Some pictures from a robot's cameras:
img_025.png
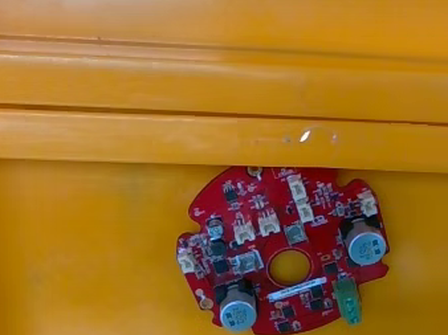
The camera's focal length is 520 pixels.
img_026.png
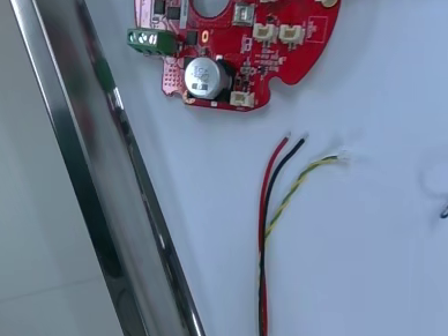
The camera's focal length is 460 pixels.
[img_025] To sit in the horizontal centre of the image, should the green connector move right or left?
left
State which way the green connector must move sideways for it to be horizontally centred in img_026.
right
